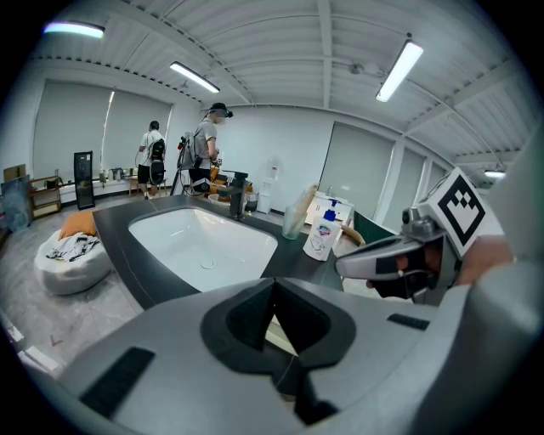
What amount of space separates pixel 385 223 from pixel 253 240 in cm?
358.4

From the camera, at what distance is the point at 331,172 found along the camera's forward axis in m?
2.719

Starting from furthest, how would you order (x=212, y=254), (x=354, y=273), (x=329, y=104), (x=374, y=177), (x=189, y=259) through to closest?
(x=374, y=177) → (x=329, y=104) → (x=212, y=254) → (x=189, y=259) → (x=354, y=273)

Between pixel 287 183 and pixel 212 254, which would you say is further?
pixel 287 183

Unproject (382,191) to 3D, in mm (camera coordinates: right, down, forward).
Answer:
(2641, -590, 2454)

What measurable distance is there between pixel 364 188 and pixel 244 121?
3.463 meters

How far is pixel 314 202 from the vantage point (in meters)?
2.451

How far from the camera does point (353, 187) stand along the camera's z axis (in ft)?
8.720

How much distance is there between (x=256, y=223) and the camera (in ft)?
1.624

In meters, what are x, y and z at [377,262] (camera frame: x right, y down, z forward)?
(0.098, 0.042, 0.094)

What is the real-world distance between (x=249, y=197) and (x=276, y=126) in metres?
1.888

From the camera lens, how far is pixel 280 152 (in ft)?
9.450

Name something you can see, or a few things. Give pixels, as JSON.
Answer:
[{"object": "dish", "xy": [280, 336]}]

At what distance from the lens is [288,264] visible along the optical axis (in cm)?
29.2

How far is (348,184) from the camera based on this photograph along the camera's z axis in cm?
267.5

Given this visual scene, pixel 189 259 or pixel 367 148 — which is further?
pixel 367 148

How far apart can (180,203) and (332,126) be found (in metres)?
3.284

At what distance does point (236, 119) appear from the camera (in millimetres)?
2951
